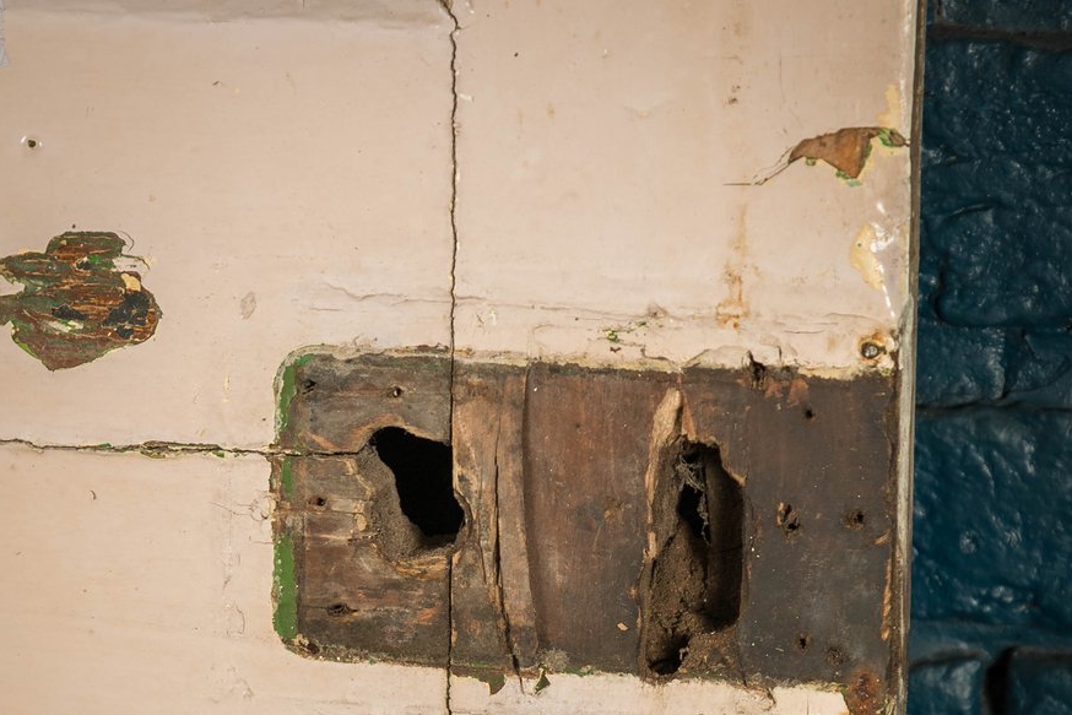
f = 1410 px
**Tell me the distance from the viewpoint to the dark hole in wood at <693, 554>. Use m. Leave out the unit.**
0.356

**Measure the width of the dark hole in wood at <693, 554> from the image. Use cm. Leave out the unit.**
2.1

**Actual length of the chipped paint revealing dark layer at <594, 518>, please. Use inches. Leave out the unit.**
5.9

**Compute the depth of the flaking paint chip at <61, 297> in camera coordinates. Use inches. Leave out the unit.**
13.7

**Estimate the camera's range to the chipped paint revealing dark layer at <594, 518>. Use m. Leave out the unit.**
0.348

